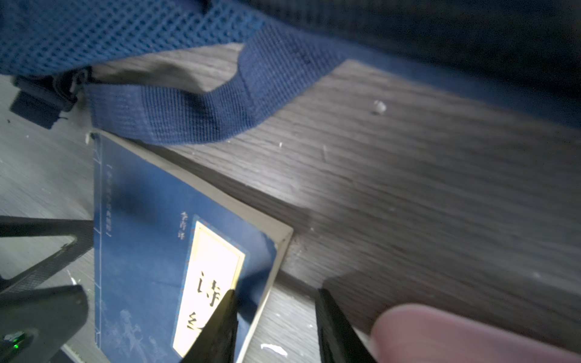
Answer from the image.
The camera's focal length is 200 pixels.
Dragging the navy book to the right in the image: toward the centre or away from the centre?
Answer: toward the centre
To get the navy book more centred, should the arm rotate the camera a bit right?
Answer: no
